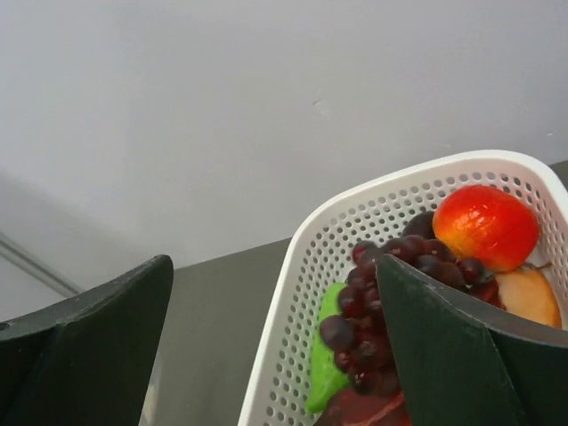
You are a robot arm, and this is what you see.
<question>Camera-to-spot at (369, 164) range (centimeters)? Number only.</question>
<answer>42.7</answer>
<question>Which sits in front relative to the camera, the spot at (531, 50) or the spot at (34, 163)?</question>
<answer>spot at (531, 50)</answer>
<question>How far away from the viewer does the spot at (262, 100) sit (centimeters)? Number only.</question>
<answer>40.0</answer>
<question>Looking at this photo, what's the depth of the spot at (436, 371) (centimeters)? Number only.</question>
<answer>9.4</answer>
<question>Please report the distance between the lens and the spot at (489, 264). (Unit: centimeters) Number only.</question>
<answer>27.3</answer>
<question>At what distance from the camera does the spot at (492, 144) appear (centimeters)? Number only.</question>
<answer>37.4</answer>
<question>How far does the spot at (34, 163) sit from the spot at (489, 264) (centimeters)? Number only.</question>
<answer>65.4</answer>
